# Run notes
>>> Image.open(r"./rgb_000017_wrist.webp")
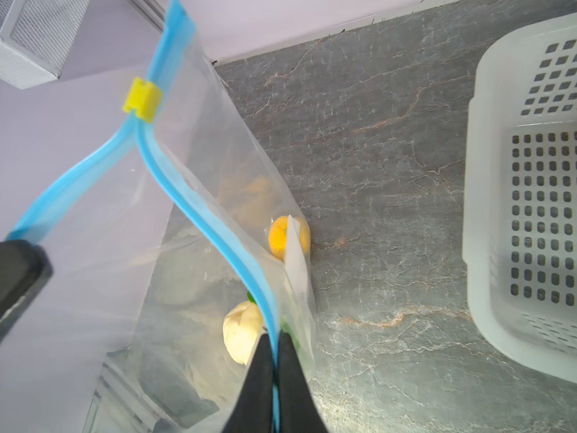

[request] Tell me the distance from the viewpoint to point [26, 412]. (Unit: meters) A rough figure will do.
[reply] 0.44 m
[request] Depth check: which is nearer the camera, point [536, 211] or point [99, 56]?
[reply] Point [536, 211]
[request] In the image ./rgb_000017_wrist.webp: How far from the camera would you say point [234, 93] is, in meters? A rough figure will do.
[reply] 0.56 m
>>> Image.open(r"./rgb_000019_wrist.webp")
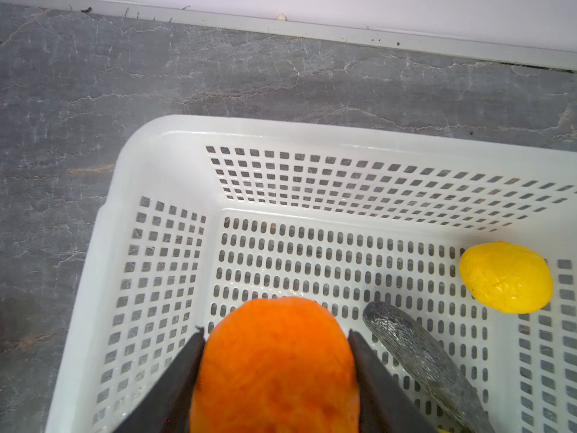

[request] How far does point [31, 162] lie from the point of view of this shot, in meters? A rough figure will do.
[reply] 0.26 m
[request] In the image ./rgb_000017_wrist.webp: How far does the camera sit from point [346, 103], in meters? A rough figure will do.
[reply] 0.41 m
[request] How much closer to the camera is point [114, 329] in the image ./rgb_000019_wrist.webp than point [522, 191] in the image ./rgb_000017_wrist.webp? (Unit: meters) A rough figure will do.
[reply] 0.14 m
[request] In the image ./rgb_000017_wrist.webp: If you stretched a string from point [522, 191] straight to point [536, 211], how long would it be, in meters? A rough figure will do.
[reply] 0.02 m
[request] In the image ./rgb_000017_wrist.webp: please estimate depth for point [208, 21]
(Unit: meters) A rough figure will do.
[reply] 0.53 m
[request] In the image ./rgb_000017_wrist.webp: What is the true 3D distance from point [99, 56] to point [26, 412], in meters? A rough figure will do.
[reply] 0.66 m
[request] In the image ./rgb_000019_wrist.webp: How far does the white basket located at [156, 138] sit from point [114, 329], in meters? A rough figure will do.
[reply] 0.12 m
